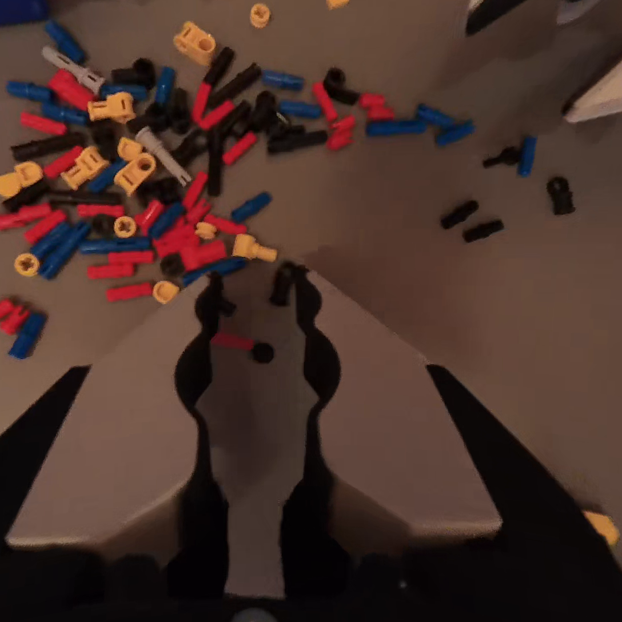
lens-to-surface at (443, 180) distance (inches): 7.7
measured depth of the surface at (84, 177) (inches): 6.0
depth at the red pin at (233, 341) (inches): 6.5
